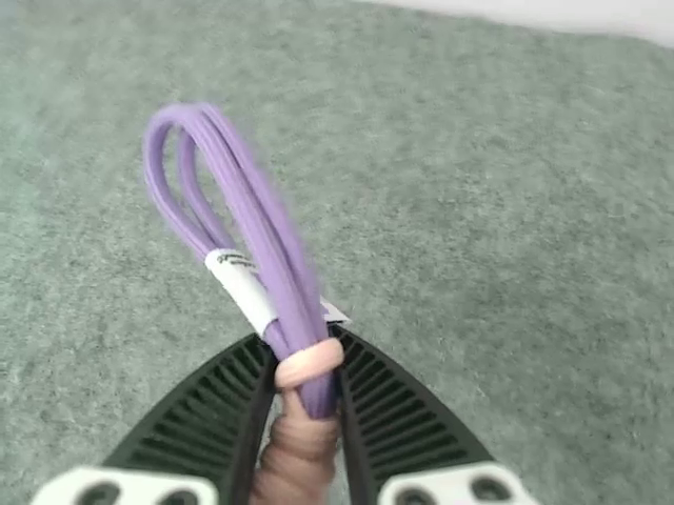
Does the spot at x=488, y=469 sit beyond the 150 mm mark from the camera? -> No
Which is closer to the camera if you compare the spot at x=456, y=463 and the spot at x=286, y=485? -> It's the spot at x=456, y=463.
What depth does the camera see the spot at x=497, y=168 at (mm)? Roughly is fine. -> That's 279 mm.
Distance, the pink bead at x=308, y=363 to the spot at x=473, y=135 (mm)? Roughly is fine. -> Around 221 mm, point to point.
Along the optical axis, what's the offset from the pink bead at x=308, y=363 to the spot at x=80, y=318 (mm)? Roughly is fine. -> by 155 mm
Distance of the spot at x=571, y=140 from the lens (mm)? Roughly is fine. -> I'd say 283 mm.
